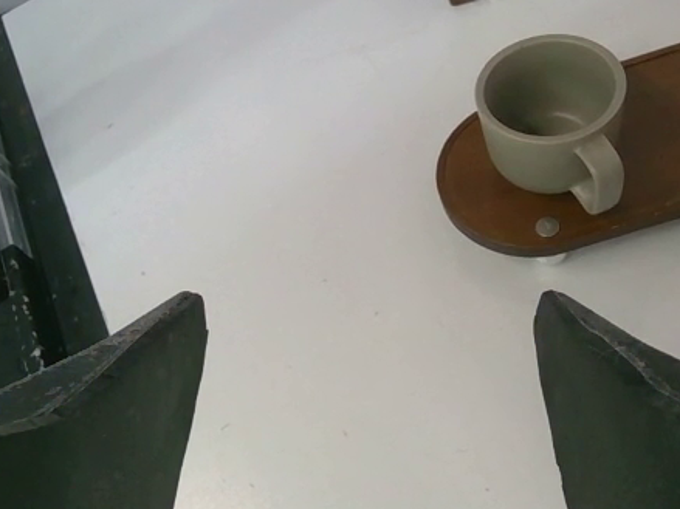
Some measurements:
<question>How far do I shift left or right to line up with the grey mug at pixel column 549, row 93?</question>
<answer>Maybe 3.4 inches to the right.</answer>
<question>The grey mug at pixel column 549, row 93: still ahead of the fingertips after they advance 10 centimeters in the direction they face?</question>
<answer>yep</answer>
